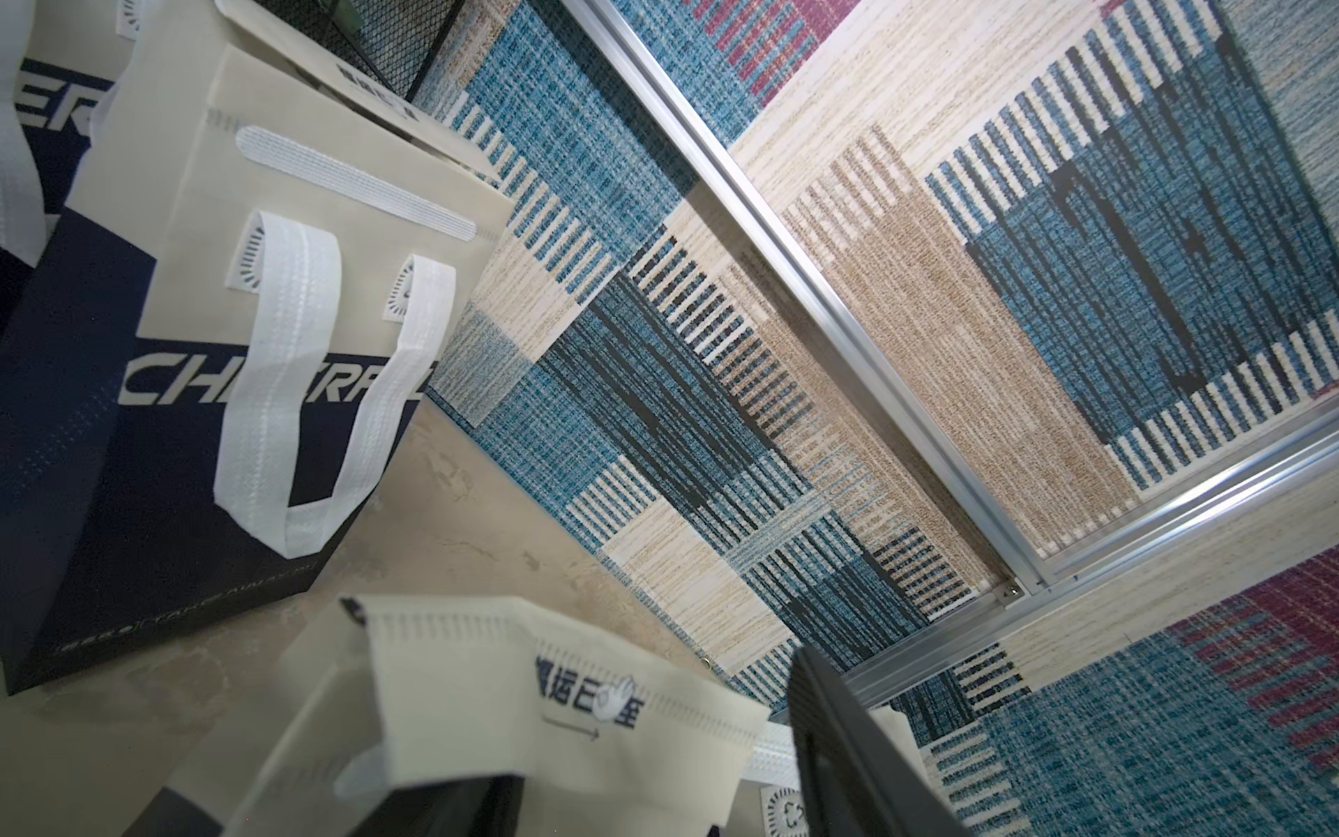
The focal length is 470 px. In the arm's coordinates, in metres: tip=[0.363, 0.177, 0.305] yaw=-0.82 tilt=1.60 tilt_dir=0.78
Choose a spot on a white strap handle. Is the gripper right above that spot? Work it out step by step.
White strap handle: pixel (295, 259)
Going straight down, the gripper lands at: (665, 682)
Gap right in the picture ≈ -0.136 m
Gap up in the picture ≈ 0.101 m
Picture right, in the arm's axes = (cos(yaw), sin(yaw)) = (cos(-0.82), sin(-0.82)) = (0.682, -0.731)
Picture up, in the arm's axes = (-sin(yaw), cos(yaw)) = (0.731, 0.682)
Move = gap right × picture right + gap up × picture up = -0.136 × (0.682, -0.731) + 0.101 × (0.731, 0.682) = (-0.019, 0.168) m
New position = tip + move = (0.363, 0.177) + (-0.019, 0.168) = (0.344, 0.345) m
Distance to move = √((-0.019)² + 0.168²) = 0.169 m
Lined up (within 0.02 m)? 0.169 ≥ 0.02, so no
